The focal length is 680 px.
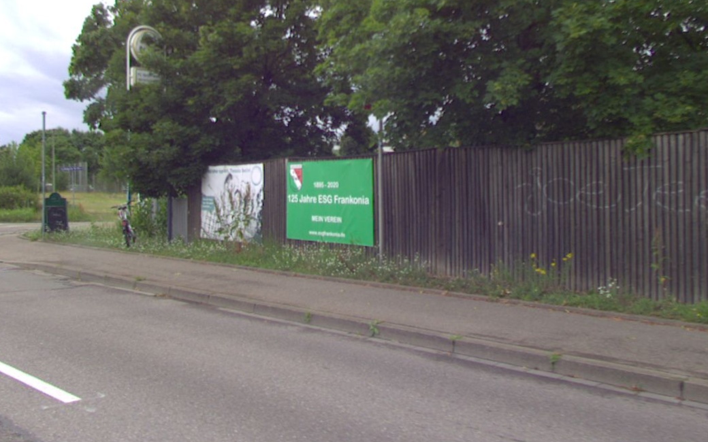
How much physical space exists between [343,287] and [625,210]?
3.93 meters

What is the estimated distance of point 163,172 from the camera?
15.4m

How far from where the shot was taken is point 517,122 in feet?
38.0

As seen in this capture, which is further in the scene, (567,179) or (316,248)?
(316,248)

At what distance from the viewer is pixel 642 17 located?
8388 millimetres

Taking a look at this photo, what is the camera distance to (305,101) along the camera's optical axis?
15.8 metres

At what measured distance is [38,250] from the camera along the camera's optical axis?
17395 millimetres

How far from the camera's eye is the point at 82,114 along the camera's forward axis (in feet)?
84.2

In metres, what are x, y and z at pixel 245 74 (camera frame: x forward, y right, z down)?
(14.59, -2.38, -3.12)

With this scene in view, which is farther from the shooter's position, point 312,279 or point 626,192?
point 312,279

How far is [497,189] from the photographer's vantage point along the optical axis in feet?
32.4

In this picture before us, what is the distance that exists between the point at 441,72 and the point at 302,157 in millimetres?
7205

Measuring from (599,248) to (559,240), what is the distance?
563mm

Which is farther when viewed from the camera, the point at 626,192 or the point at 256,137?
the point at 256,137

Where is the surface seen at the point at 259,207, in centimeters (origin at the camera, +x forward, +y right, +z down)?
(1429, -201, -28)

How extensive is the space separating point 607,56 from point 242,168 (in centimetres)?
833

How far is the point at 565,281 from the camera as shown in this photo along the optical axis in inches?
351

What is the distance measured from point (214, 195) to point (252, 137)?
2.53 metres

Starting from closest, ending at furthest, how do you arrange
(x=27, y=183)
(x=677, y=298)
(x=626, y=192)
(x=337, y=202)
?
(x=677, y=298) < (x=626, y=192) < (x=337, y=202) < (x=27, y=183)

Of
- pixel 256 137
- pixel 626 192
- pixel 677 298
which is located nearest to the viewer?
pixel 677 298

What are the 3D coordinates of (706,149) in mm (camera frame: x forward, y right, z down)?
(7795, 3913, -784)

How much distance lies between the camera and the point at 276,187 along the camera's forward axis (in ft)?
45.5

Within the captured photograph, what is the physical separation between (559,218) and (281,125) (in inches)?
440
